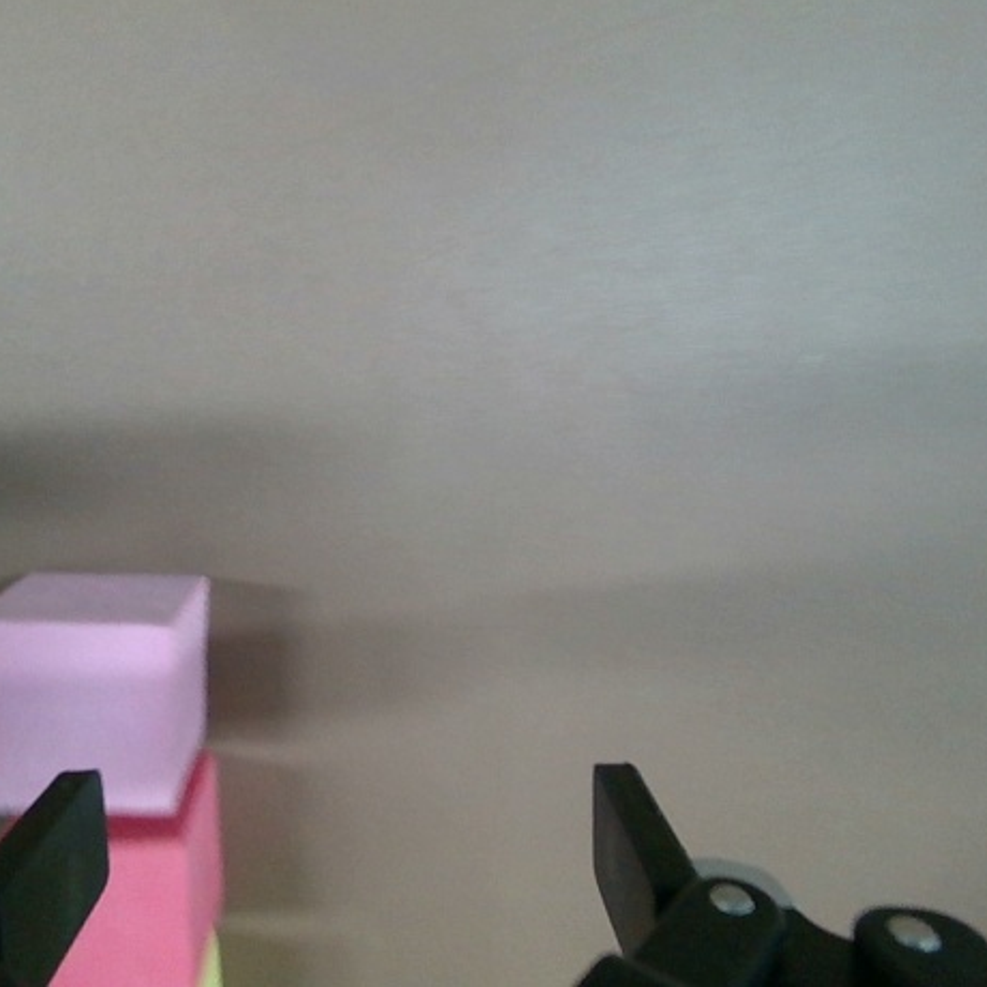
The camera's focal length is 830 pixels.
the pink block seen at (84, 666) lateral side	Left.
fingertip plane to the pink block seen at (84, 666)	8.1 cm.
